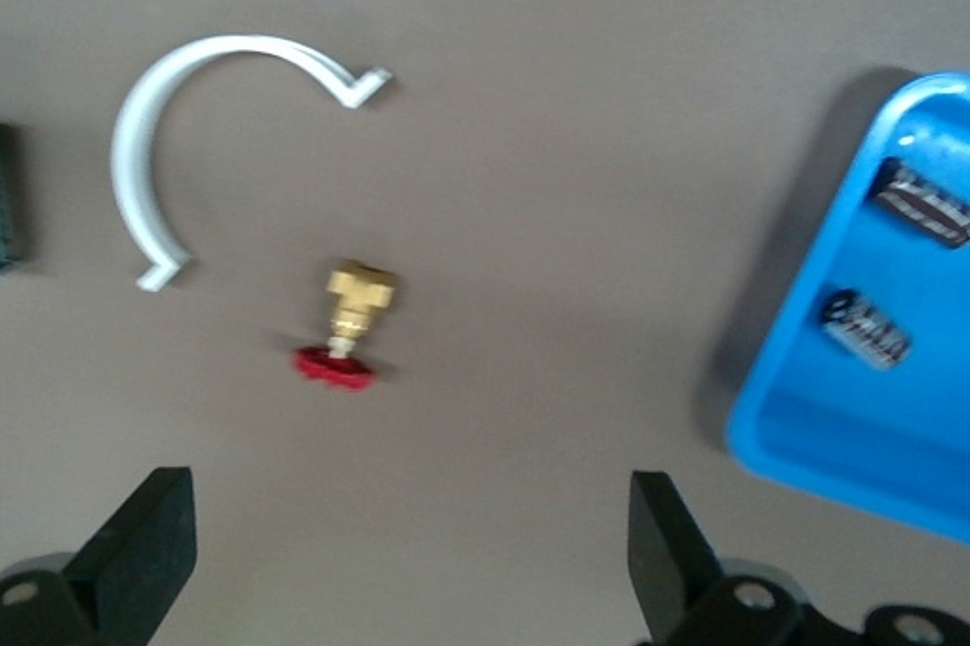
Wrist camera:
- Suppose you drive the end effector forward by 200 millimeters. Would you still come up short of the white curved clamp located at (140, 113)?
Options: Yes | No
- Yes
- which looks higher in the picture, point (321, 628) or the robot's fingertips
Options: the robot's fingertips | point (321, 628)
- the robot's fingertips
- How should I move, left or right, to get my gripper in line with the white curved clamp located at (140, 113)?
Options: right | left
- left
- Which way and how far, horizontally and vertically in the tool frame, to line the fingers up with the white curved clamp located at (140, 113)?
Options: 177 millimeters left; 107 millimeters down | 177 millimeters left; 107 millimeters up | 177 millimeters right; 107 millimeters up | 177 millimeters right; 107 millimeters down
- 177 millimeters left; 107 millimeters up
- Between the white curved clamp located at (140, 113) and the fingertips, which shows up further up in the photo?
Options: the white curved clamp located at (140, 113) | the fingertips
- the white curved clamp located at (140, 113)
